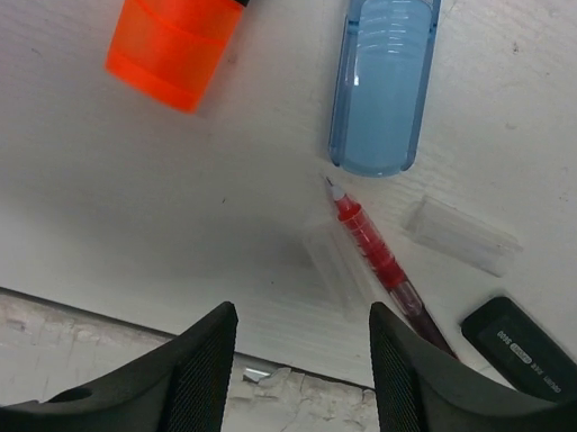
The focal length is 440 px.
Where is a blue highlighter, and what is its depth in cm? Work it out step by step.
Position in the image: (384, 80)
Edge pixels: (337, 73), (426, 86)
Span in pixels = sqrt((426 - 337)^2 + (86 - 73)^2) = 90 px
Actual span ≈ 2.6 cm
Depth = focal length * actual span / span in pixels = 440 * 2.6 / 90 = 12.7 cm
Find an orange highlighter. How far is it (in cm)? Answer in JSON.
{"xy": [179, 41], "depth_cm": 11.1}
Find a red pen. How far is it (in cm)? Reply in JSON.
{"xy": [387, 277], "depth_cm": 16.4}
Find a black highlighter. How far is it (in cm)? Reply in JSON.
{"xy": [528, 356], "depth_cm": 18.2}
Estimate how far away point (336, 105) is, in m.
0.13
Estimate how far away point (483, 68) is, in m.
0.13
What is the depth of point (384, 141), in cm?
12.9
